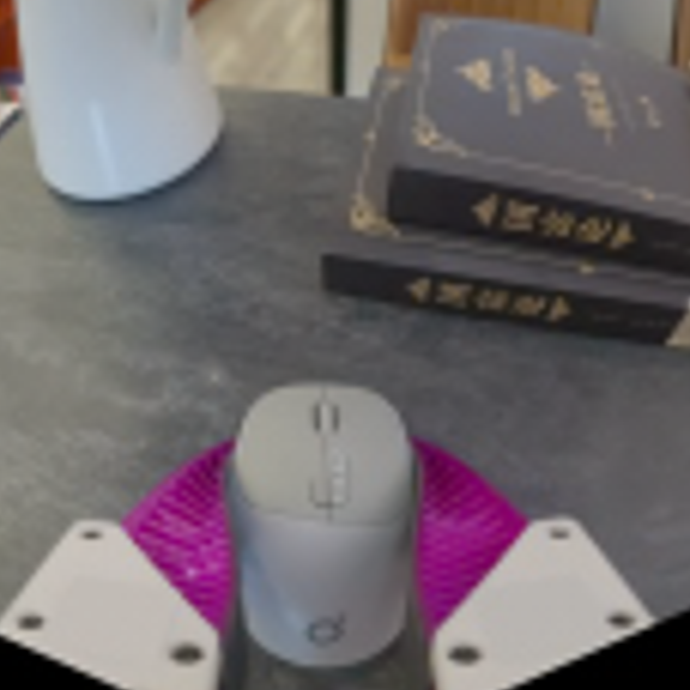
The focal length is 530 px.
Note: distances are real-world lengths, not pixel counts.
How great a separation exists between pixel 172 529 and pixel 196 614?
0.030m

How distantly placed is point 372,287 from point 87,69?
0.183 meters

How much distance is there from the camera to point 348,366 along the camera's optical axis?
229mm

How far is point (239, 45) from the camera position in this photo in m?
1.995

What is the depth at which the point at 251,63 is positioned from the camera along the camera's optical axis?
1903mm

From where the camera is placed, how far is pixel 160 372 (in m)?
0.224

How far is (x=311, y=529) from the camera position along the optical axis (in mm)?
116

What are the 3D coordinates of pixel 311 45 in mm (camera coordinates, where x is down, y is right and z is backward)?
(-1317, -139, -2078)

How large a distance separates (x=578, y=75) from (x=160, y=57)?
9.13 inches

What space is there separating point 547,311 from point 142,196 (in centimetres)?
23.0

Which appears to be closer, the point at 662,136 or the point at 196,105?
the point at 662,136

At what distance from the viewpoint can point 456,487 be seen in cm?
12.9

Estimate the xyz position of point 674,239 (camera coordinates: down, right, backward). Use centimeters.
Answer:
(-4.0, 14.9, -20.1)

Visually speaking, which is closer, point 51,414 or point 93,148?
point 51,414

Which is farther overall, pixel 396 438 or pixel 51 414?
pixel 51 414

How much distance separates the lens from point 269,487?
0.399 ft

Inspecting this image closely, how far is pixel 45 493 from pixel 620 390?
0.253m

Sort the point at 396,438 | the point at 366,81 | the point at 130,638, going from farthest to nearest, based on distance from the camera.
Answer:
the point at 366,81 → the point at 396,438 → the point at 130,638

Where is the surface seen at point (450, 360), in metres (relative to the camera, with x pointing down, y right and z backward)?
(0.008, 0.047, -0.231)

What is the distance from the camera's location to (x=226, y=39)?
2.015 metres

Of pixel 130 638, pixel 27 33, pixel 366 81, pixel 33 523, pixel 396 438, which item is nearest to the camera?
pixel 130 638

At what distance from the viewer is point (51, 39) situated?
8.12 inches

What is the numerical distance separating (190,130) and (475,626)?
283 mm
